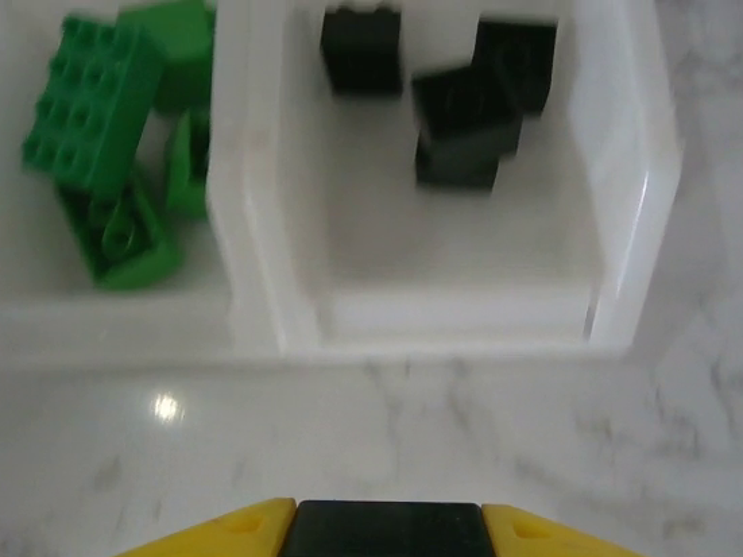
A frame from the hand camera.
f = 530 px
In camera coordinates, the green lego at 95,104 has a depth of 19.5cm.
